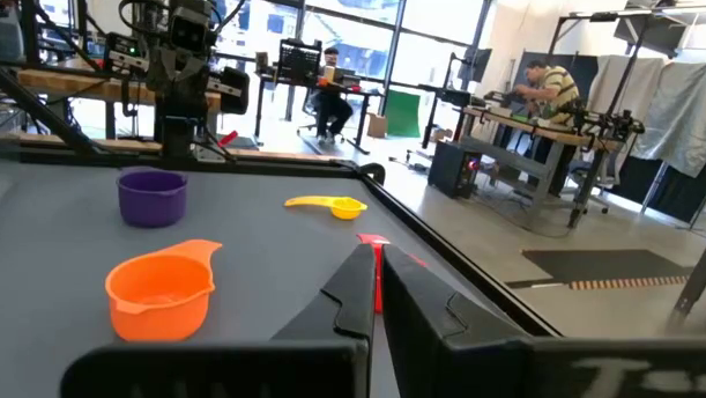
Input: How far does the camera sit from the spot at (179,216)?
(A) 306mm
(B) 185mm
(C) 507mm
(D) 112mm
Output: C
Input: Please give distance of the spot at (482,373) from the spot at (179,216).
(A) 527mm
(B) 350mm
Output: A
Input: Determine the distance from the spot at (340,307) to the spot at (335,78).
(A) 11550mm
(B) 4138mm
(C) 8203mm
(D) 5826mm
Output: B
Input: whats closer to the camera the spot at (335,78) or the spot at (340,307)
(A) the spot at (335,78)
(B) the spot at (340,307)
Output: B
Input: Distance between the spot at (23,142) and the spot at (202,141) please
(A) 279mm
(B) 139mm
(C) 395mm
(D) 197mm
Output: A
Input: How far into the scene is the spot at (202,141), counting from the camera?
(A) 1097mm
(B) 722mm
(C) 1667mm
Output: B
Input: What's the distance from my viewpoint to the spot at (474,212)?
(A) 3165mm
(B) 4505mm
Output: A
